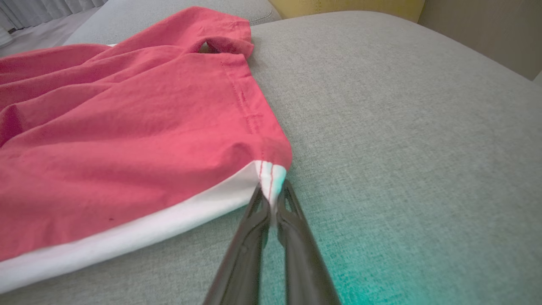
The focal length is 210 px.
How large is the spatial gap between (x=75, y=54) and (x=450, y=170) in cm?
34.3

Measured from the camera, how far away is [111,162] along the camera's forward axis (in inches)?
4.36

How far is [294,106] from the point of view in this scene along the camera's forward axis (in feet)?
0.531

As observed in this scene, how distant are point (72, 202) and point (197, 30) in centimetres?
21.8

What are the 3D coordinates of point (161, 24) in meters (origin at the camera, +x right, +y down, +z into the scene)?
(-0.124, -0.164, 0.230)

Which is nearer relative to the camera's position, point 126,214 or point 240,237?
point 240,237

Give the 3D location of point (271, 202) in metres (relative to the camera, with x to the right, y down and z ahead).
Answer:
(0.000, 0.014, 0.087)

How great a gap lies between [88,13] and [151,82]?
11.262ft

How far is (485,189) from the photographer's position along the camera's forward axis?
0.112 metres

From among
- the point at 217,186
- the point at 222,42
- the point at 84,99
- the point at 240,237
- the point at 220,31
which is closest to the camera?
the point at 240,237

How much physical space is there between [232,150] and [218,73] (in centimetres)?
8.5

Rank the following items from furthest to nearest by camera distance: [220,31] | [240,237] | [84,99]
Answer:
[220,31] → [84,99] → [240,237]

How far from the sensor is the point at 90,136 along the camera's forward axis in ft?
0.421

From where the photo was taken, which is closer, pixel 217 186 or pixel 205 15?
pixel 217 186

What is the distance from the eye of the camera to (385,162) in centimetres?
12.6

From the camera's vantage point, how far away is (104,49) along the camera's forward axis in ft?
0.714

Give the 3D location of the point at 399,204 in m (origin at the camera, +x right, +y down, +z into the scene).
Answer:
(0.069, 0.019, 0.111)

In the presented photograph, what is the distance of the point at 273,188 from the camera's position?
9.0 cm

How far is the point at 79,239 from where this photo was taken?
0.103 meters

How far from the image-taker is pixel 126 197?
107 mm

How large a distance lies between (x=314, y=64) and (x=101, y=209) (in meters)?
0.200

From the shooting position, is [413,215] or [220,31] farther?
[220,31]

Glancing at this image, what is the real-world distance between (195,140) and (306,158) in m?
0.068
